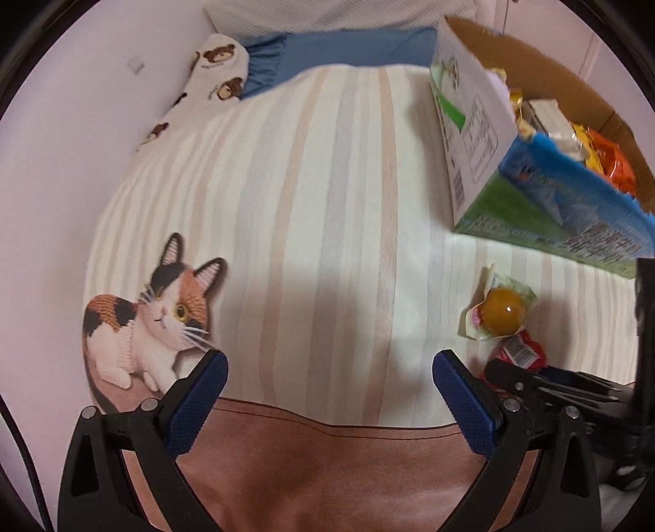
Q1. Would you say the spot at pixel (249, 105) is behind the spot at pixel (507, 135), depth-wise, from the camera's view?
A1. yes

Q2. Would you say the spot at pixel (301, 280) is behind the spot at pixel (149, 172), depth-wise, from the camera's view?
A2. no

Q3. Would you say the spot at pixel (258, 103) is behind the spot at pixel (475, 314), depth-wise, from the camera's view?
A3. yes

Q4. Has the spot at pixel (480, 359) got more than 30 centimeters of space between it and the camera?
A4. no

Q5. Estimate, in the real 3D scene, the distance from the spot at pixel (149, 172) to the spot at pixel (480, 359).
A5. I get 41.0 centimeters.

